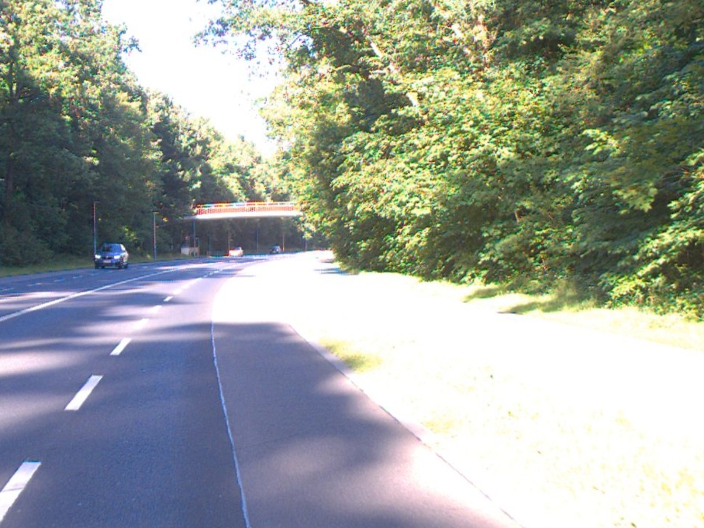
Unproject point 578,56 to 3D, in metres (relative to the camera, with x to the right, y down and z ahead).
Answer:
(6.52, -5.76, 37.33)

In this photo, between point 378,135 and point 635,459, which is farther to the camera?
point 378,135

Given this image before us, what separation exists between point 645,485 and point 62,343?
42.6 feet

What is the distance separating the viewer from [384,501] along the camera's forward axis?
7.93 metres

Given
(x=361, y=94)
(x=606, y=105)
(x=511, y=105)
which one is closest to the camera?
(x=606, y=105)

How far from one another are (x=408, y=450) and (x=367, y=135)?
135 feet

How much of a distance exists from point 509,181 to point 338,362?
17.4 m

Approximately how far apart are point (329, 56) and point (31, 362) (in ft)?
111

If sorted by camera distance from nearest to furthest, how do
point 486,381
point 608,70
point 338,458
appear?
point 338,458 < point 486,381 < point 608,70

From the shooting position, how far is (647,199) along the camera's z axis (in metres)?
25.9

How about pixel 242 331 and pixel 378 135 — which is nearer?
pixel 242 331

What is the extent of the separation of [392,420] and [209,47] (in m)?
36.0

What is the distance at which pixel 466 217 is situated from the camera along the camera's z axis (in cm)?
3862

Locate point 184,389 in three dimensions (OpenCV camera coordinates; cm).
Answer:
(-184, 132, 1371)

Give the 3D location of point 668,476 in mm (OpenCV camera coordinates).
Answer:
(2023, 1305, 8364)

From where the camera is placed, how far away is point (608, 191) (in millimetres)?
26720

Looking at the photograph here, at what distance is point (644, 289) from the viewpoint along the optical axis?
89.2 ft

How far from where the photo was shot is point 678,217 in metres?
25.1

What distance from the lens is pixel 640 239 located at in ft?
82.0

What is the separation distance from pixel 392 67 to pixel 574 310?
18.9 metres

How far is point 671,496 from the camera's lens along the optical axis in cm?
790

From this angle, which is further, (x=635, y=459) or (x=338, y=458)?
(x=338, y=458)

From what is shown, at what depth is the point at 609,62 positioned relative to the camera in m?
33.0
